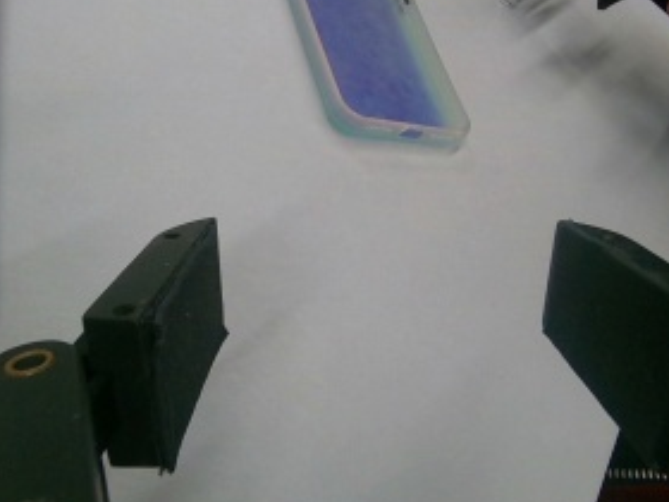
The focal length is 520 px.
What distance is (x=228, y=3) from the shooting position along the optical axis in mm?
227

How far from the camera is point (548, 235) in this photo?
0.248m

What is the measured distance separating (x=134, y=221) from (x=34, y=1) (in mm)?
95

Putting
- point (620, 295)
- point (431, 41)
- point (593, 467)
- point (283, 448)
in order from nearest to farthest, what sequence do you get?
point (620, 295) < point (283, 448) < point (593, 467) < point (431, 41)

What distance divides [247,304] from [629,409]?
0.360 ft

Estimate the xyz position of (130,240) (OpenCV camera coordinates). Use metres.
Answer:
(-0.061, -0.003, 0.155)

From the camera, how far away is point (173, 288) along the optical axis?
0.078m

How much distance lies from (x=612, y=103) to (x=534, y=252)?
17.7cm

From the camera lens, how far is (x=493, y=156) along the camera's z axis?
258 mm

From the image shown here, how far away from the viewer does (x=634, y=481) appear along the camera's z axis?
21.4cm

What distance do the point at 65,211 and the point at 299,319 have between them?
7.7 cm

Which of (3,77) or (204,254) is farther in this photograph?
(3,77)

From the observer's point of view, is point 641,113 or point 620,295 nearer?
point 620,295

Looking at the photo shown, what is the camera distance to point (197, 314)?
89mm

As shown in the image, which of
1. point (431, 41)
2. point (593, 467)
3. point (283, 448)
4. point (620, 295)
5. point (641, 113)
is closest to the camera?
point (620, 295)

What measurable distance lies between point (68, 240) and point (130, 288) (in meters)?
0.086

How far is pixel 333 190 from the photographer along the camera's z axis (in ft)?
0.659

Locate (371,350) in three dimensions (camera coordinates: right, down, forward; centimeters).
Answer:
(1.2, 3.3, 17.4)

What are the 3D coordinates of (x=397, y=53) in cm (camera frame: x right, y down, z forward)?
(3.2, -10.0, 26.3)

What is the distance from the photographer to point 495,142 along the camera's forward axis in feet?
0.872

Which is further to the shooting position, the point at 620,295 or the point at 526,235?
the point at 526,235

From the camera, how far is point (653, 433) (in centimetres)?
7.5

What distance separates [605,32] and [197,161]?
369mm
